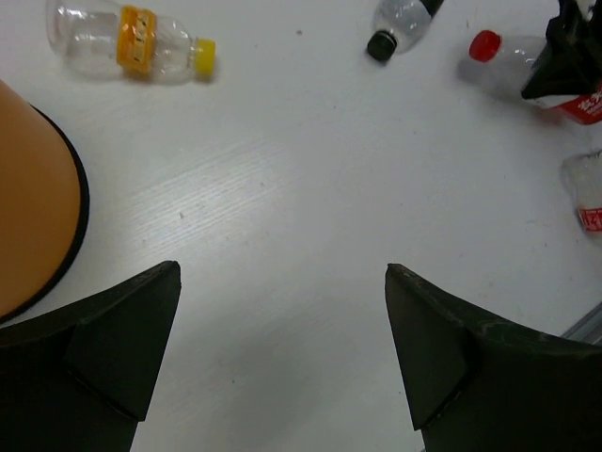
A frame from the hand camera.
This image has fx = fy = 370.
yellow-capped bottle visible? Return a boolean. true
